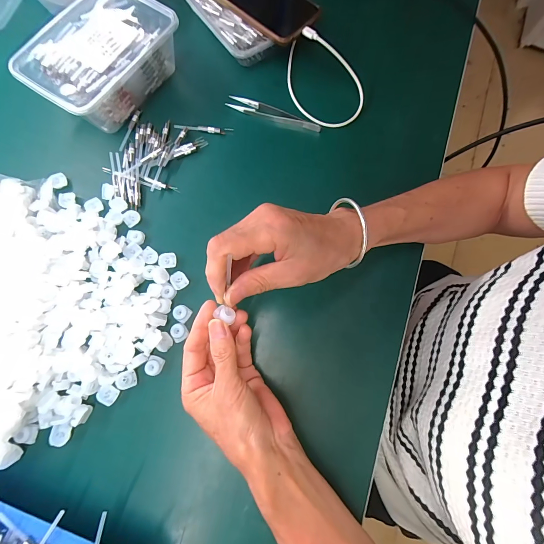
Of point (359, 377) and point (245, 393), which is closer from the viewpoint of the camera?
point (245, 393)

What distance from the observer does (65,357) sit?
0.292 meters

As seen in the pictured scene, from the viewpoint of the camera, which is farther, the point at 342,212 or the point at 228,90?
the point at 228,90

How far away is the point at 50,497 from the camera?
0.927 feet

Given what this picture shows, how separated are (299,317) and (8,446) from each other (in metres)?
0.294

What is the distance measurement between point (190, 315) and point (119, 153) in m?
0.221

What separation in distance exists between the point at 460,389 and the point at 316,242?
0.174m

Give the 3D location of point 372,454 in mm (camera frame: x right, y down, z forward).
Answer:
(97, 174, 291)

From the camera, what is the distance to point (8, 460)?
0.284m

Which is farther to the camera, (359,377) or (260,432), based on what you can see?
(359,377)

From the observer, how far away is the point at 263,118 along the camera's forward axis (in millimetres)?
373

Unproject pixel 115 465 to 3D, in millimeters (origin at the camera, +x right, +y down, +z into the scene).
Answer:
(-148, 182, 291)

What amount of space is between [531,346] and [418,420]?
0.402 feet

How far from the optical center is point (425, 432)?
0.871 ft

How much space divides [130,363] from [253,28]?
1.405 feet

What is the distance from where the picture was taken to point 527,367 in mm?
209

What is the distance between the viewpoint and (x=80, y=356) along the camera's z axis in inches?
11.59

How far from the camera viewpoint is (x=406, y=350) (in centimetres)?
35.1

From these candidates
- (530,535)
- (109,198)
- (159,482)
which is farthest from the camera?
(109,198)

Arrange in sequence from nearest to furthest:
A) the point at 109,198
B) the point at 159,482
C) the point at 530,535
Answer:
the point at 530,535, the point at 159,482, the point at 109,198

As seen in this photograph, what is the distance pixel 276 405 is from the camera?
0.260 metres

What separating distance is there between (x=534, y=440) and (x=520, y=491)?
0.031 metres

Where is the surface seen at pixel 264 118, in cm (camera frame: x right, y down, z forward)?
(-0.9, -20.1, 37.3)
